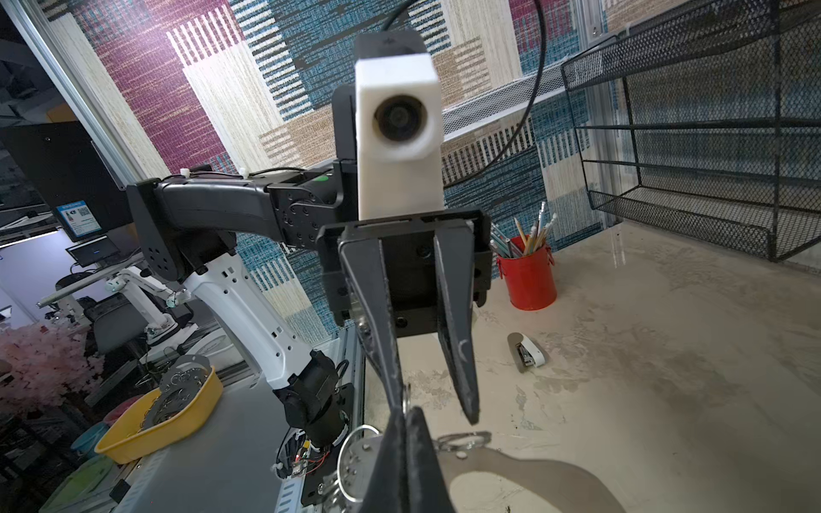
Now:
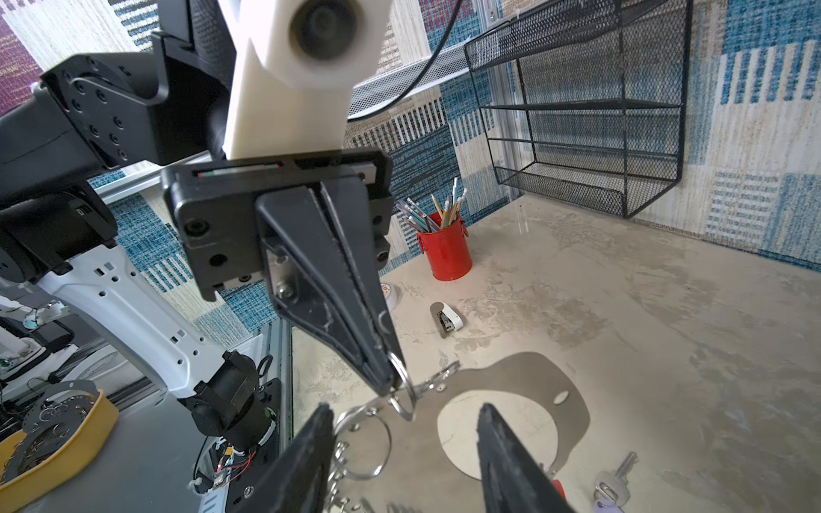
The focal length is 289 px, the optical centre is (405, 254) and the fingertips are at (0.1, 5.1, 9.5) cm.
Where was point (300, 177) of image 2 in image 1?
[410, 228]
